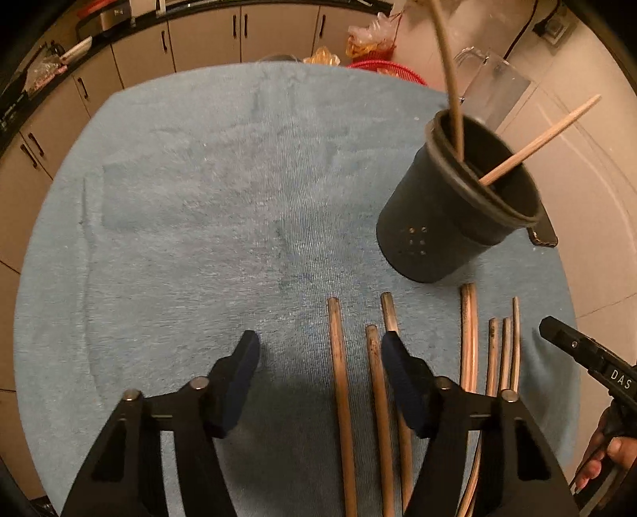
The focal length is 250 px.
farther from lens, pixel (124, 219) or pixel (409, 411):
pixel (124, 219)
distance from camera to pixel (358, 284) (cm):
16
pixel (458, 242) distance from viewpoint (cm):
12
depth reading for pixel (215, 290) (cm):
15
